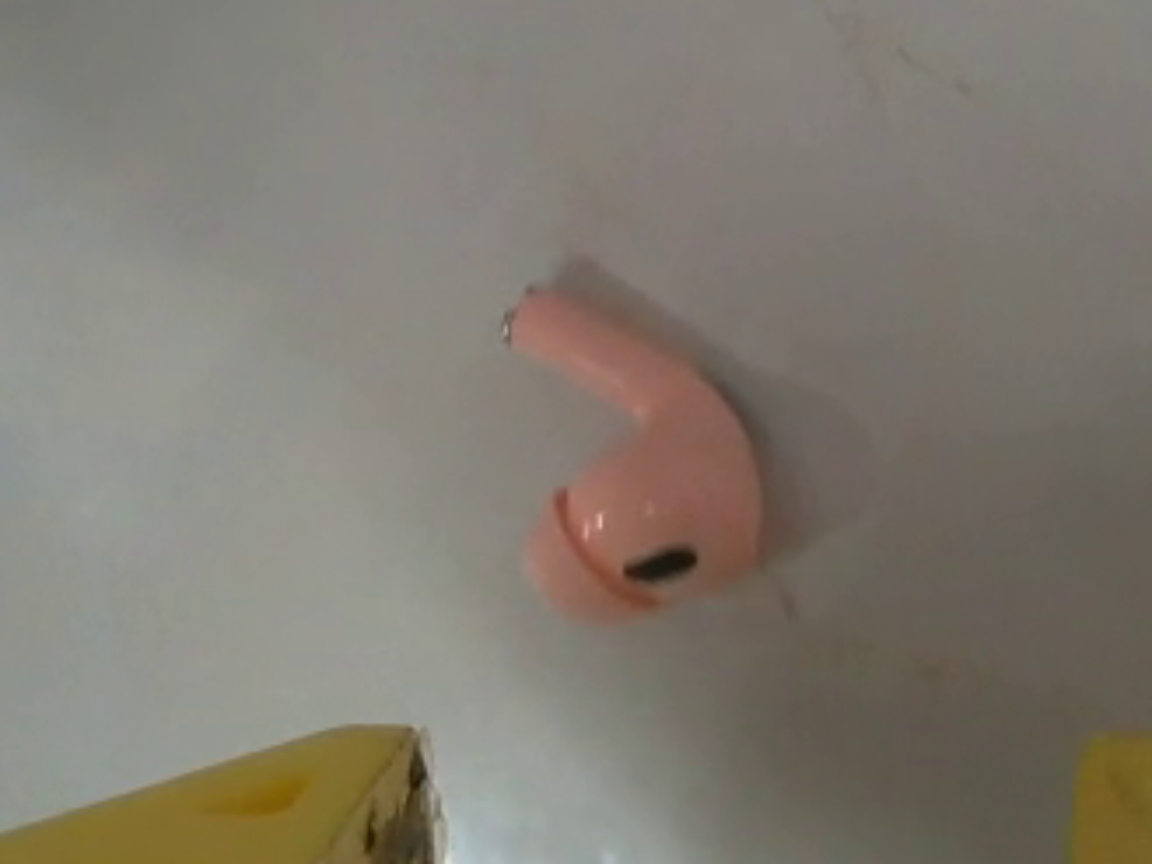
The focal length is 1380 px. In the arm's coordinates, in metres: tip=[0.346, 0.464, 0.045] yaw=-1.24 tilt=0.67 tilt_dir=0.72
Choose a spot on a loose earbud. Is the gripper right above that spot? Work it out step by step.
Loose earbud: at (642, 487)
Where the gripper would land: (830, 738)
Error right in the picture ≈ -0.013 m
Error up in the picture ≈ 0.020 m
Picture right, in the arm's axes = (cos(yaw), sin(yaw)) = (cos(-1.24), sin(-1.24)) = (0.325, -0.946)
Picture up, in the arm's axes = (-sin(yaw), cos(yaw)) = (0.946, 0.325)
Move = error right × picture right + error up × picture up = -0.013 × (0.325, -0.946) + 0.020 × (0.946, 0.325) = (0.015, 0.019) m
Target = tip + move = (0.346, 0.464) + (0.015, 0.019) = (0.361, 0.483) m
Length of the move = √(0.015² + 0.019²) = 0.024 m
Lined up (within 0.02 m)? 0.024 ≥ 0.02, so no
